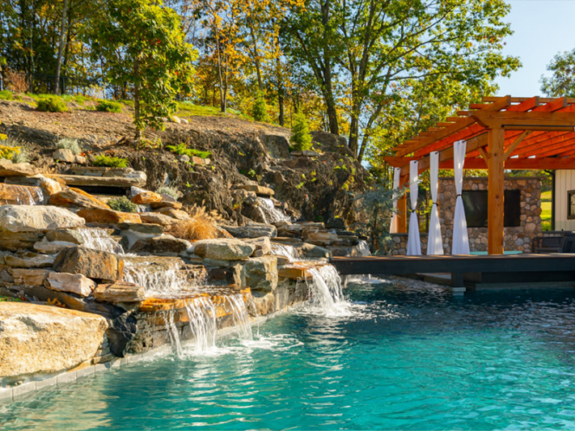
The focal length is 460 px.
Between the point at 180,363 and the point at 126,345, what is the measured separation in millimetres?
578

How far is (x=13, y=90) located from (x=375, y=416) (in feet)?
66.5

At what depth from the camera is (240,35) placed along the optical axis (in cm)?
2268

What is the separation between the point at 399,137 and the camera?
24.3m

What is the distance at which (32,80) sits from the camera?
20389 mm

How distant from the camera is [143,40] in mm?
12297

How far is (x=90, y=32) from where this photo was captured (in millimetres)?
16563

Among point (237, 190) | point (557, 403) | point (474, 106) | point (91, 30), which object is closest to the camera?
point (557, 403)

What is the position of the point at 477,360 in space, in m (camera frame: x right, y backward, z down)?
(2.02, -4.89, 1.54)

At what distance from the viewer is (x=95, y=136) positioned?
12546 millimetres

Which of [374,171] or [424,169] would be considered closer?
[424,169]

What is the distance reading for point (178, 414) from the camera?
3.56m

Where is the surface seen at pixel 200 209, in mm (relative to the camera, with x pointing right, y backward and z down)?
(-2027, -10915, -152)

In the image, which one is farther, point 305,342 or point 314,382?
point 305,342

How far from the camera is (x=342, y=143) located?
18144 millimetres

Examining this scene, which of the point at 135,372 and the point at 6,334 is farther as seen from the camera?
the point at 135,372

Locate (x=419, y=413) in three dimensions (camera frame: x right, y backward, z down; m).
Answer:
(1.03, -3.58, 1.54)

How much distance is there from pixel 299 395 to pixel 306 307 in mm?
4424

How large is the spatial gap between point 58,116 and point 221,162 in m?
4.93

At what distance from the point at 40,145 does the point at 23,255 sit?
6.60m

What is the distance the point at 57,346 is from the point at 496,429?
12.0ft

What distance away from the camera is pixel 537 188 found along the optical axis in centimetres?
1623

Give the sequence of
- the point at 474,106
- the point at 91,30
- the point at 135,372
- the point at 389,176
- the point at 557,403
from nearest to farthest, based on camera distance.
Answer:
the point at 557,403
the point at 135,372
the point at 474,106
the point at 91,30
the point at 389,176
